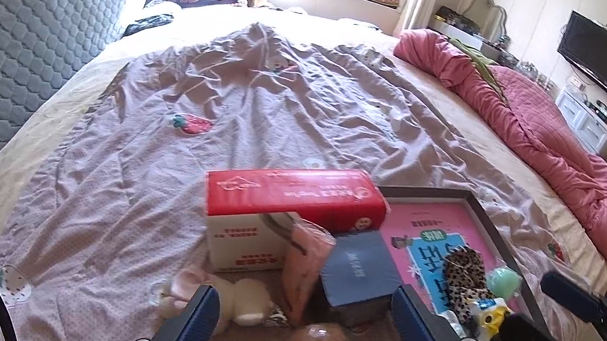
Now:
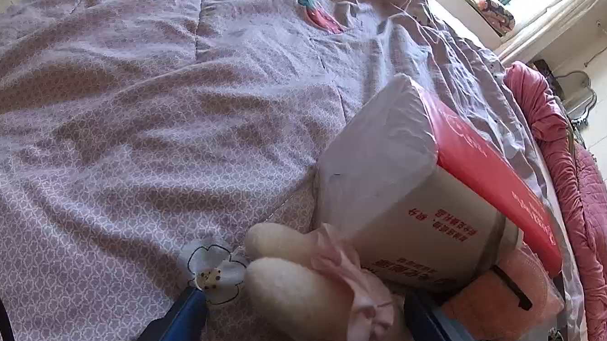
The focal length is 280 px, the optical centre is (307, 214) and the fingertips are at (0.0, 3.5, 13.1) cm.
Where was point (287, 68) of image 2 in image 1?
[176, 183]
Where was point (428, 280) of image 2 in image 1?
[277, 261]
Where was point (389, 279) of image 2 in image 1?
[256, 270]
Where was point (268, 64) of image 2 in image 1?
[164, 188]
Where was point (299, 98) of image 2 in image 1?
[184, 200]
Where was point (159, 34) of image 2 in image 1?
[107, 198]
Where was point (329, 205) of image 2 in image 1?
[209, 246]
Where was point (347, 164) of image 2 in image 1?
[206, 224]
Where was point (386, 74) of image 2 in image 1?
[246, 143]
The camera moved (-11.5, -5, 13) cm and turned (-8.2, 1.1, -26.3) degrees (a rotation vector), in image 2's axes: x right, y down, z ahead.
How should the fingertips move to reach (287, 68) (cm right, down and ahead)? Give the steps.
Match in image 1: (176, 183)
Lens distortion: too large to triangulate
Depth ≈ 18.6 cm
Right of the camera ≈ -1.5 cm
Down from the camera ≈ -10.8 cm
From the fingertips = (right, down, depth) - fingertips = (-1.5, -10.8, 18.6) - (0.0, 3.5, 13.1) = (-1.5, -14.3, 5.5) cm
Between the fingers? no
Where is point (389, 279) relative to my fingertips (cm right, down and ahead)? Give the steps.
Match in image 1: (256, 270)
Lens distortion: small
Without the rotation = (256, 270) rotated by (8.2, -1.1, 26.3) degrees = (241, 202)
Parallax in x = 241 - 389 = -148 px
Pixels from centre = 241 - 307 = -66 px
Depth = (focal length × move right - pixels from centre × move ahead) / parallax = (280 × (-11.5) - (-66) × 13) / (-148) = (-3220 - (-858)) / (-148) = -2362 / (-148) = 16.0 cm
Right of the camera ≈ 4.9 cm
Down from the camera ≈ 3.9 cm
From the fingertips = (right, down, depth) - fingertips = (4.9, 3.9, 16.0) - (0.0, 3.5, 13.1) = (4.9, 0.4, 2.9) cm
Between the fingers? no
